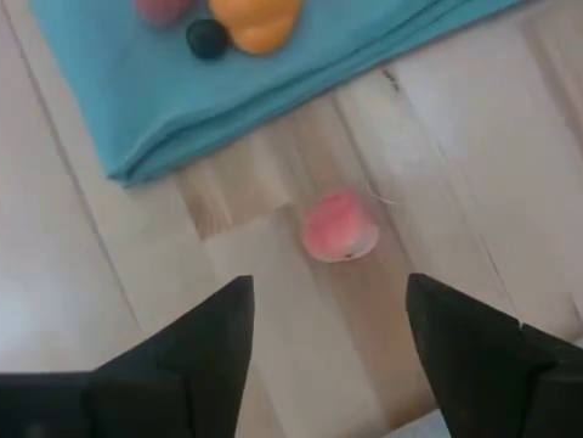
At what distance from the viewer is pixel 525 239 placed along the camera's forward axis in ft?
0.51

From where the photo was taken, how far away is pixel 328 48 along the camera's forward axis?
0.15 meters

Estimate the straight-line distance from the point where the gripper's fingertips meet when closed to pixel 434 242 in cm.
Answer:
7.2

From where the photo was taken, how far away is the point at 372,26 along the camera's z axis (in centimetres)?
14.9

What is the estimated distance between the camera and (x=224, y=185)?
0.17m

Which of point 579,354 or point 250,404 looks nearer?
point 579,354

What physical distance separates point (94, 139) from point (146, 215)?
39 millimetres

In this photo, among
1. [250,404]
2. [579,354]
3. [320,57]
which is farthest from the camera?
[250,404]

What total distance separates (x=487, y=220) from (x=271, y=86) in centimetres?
10.2

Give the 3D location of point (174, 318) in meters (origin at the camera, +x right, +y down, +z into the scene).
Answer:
(-0.053, 0.045, 0.178)

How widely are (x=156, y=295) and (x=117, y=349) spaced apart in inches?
1.30

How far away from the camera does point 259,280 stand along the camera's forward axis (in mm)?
172

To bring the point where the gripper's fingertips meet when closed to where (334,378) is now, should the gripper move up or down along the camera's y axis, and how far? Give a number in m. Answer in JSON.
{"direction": "down", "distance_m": 0.049}

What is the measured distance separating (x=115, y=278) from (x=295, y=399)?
0.10 meters

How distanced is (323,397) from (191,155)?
0.386 feet

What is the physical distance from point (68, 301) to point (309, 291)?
4.48 inches

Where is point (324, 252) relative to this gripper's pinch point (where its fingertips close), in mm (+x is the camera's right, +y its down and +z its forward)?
(1, -7, 36)

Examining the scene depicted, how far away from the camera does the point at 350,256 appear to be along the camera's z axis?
0.482ft

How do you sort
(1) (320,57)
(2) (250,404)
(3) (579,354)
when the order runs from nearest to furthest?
(3) (579,354), (1) (320,57), (2) (250,404)

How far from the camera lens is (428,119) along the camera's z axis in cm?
16.1

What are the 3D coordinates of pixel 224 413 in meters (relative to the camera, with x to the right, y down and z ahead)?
(-0.013, 0.038, 0.076)

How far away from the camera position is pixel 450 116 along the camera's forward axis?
159 mm

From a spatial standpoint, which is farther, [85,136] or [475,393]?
[85,136]

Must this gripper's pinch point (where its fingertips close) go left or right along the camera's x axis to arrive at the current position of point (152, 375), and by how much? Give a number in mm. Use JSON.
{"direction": "left", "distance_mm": 31}

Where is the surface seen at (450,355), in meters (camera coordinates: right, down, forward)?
(0.033, 0.029, 0.083)

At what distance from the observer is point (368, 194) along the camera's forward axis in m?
0.17
